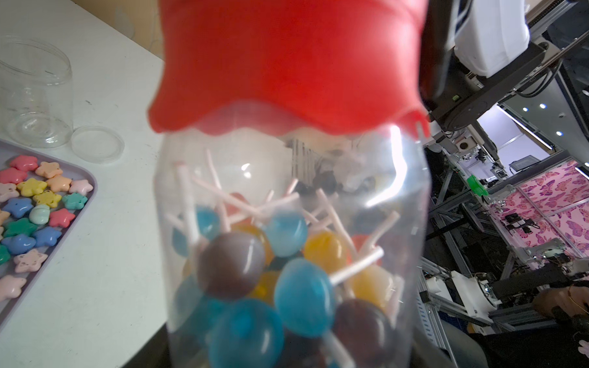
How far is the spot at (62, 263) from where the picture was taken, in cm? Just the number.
25.3
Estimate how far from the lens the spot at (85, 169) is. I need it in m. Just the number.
0.305
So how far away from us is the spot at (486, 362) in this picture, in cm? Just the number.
73.7
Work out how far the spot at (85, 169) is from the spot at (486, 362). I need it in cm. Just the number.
117.6
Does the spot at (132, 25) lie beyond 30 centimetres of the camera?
yep
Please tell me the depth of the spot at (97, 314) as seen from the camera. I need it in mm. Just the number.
249
